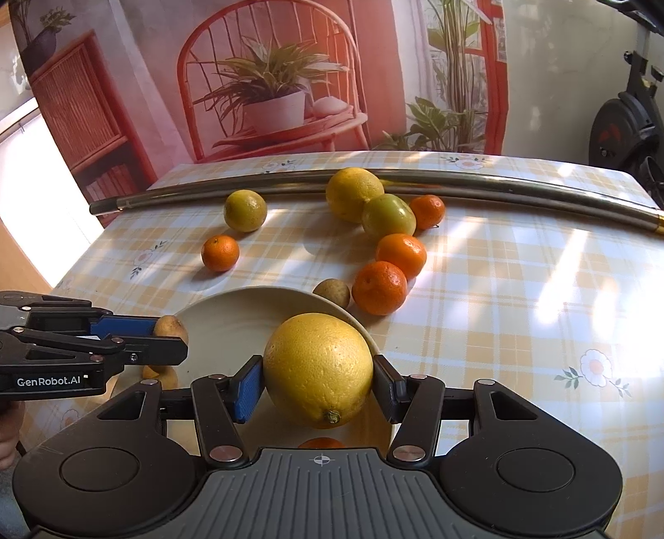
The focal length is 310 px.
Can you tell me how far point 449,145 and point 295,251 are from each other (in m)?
0.738

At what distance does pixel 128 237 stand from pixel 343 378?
0.438 meters

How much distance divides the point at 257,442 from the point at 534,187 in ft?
1.123

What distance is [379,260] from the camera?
23.8cm

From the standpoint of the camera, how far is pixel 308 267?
27.9 cm

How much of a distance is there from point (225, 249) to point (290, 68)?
0.523 meters

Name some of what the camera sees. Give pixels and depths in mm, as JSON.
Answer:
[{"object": "large yellow citrus", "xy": [317, 366], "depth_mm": 112}]

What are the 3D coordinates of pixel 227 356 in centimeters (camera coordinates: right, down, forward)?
(-7.7, 6.3, 21.4)

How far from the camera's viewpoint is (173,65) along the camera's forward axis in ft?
1.615

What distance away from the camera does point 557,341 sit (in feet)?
0.579

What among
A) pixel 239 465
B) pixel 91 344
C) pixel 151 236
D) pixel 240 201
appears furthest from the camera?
pixel 151 236

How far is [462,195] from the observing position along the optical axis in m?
0.305

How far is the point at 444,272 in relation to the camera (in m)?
0.245

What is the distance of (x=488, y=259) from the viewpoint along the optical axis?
0.246 metres

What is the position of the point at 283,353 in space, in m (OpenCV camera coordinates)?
(-0.019, 0.033, 0.118)

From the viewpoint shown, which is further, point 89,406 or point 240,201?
point 240,201

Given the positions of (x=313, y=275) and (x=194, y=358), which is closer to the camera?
(x=194, y=358)

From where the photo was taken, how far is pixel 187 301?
274 mm
